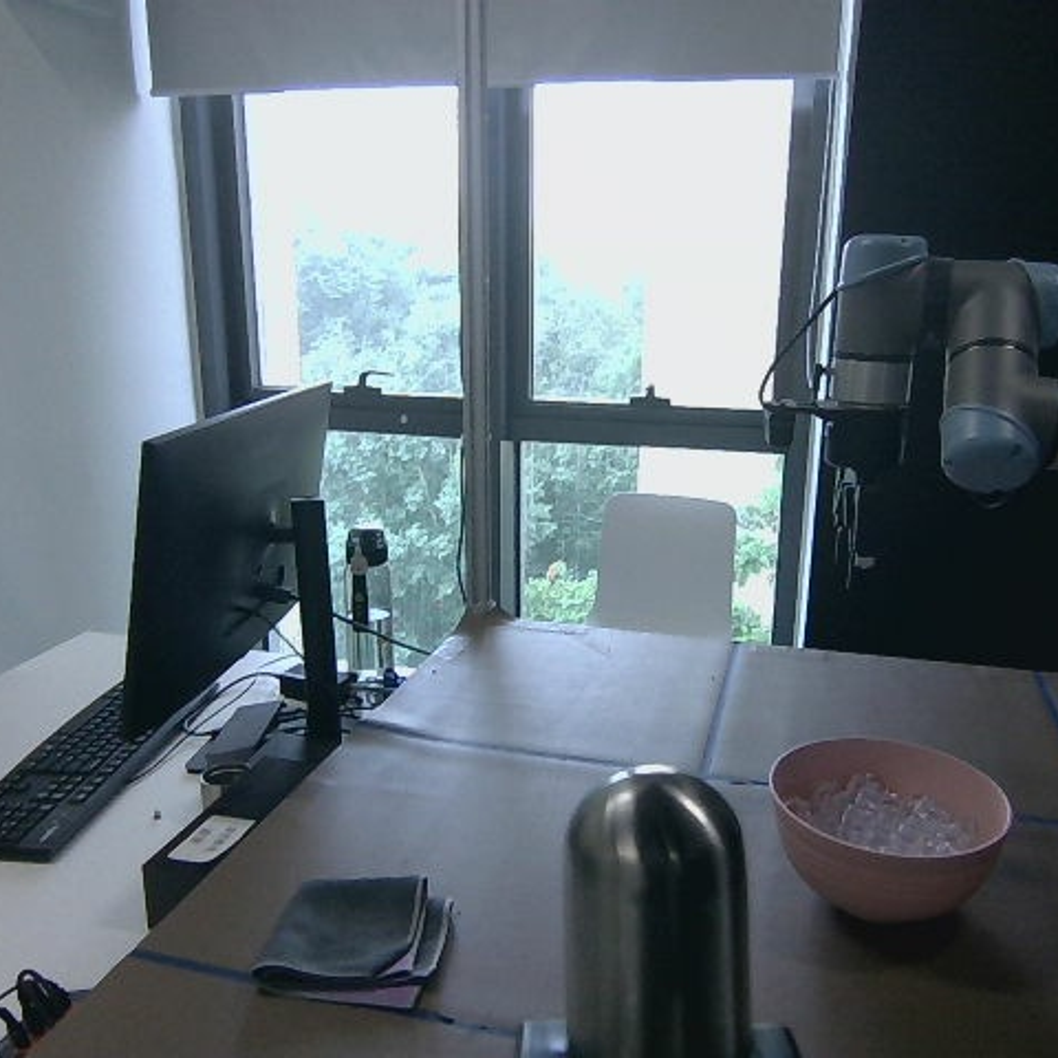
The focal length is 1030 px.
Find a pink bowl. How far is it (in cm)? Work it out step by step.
Pixel: (880, 887)
Endpoints: (779, 829), (1008, 829)
Size in the image = 1008 - 779 = 229 px
Real size ≈ 18.4 cm
Depth = focal length · real size / size in the image = 1030 · 18.4 / 229 = 82.8 cm
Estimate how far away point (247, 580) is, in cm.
125.6
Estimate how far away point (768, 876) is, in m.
0.91
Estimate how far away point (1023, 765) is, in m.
1.11
